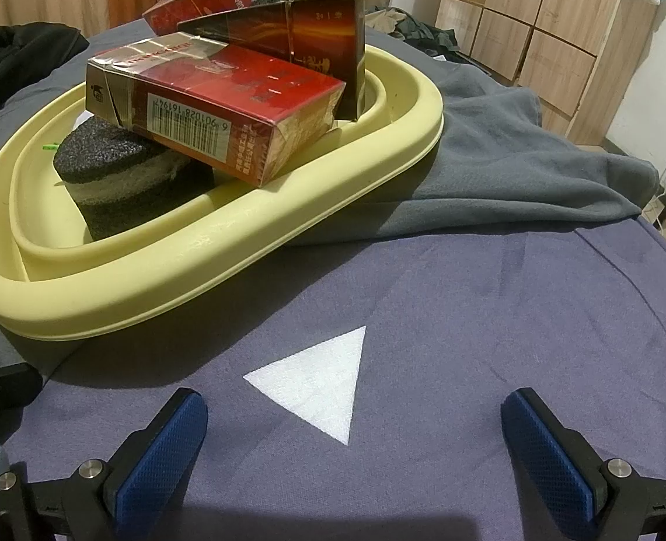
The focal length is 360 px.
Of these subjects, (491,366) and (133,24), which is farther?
(133,24)

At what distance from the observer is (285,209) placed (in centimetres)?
10.1

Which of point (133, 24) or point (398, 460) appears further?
point (133, 24)

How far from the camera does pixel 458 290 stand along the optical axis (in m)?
0.146

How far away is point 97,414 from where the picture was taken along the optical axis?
0.099 meters

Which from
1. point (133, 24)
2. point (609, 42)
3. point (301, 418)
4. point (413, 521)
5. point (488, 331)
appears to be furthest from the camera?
point (609, 42)

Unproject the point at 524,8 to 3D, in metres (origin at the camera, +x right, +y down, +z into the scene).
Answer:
(0.823, -1.178, 1.105)

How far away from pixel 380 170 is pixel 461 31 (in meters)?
2.019

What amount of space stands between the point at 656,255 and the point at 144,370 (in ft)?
0.943

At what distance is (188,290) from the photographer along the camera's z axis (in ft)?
0.301

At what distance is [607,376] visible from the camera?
0.119 meters

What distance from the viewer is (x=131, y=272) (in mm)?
84

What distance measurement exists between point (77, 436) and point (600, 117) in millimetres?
1870

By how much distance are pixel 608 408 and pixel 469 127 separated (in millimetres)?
166

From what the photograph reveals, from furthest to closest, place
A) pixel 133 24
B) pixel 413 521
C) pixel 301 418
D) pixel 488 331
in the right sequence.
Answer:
1. pixel 133 24
2. pixel 488 331
3. pixel 301 418
4. pixel 413 521

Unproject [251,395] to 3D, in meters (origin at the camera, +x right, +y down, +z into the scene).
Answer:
(-0.027, 0.041, 0.111)

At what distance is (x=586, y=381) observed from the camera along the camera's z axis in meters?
0.118

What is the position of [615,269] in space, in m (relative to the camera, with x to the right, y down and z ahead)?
(0.158, -0.002, 0.157)

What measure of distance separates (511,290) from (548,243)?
0.048m

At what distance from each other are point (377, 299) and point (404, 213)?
0.044 meters

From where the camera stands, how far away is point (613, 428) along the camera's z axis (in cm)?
10.4

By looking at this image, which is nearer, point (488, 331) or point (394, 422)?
point (394, 422)

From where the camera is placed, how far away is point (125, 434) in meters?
0.095
